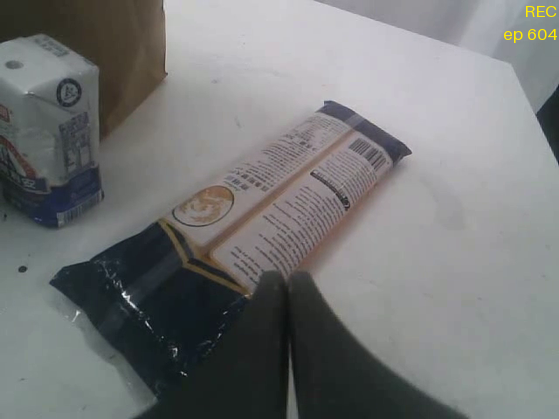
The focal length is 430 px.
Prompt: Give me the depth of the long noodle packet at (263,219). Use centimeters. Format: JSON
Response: {"value_cm": 29.1}

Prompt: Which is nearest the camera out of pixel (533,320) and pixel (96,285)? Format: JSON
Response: {"value": "pixel (96,285)"}

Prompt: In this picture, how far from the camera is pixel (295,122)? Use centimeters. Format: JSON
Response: {"value_cm": 43.1}

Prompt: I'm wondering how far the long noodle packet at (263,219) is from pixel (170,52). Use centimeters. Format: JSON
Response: {"value_cm": 26.2}

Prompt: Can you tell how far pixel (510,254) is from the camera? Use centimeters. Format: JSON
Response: {"value_cm": 36.7}

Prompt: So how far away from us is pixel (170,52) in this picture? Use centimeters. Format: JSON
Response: {"value_cm": 46.3}

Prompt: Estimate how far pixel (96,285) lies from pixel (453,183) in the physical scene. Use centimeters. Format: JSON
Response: {"value_cm": 33.0}

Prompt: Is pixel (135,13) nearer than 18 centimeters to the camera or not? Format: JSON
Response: {"value": false}

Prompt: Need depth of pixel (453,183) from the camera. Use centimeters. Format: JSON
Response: {"value_cm": 42.0}

